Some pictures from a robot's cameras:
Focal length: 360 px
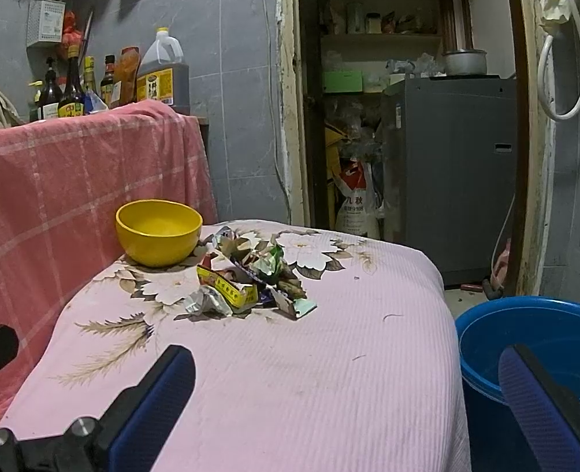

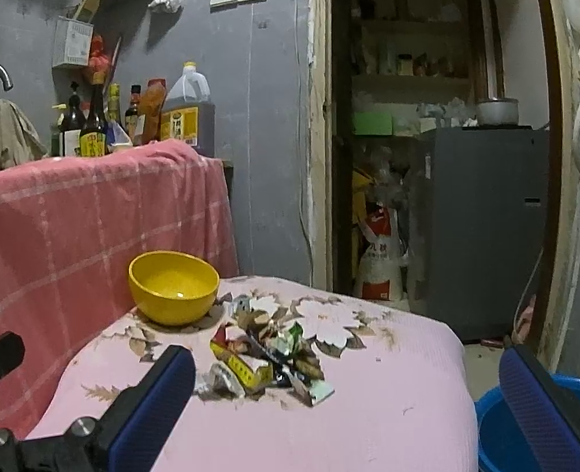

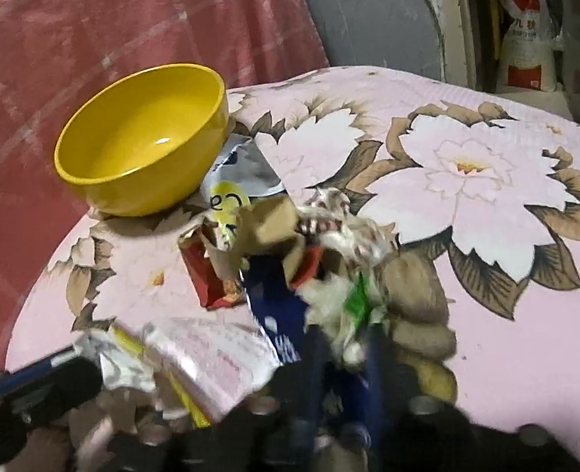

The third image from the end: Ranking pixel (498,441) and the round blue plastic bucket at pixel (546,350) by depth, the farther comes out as the round blue plastic bucket at pixel (546,350).
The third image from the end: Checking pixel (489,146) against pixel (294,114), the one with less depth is pixel (294,114).
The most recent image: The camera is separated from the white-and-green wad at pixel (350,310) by 0.122 metres.
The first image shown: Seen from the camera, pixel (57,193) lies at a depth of 0.399 metres.
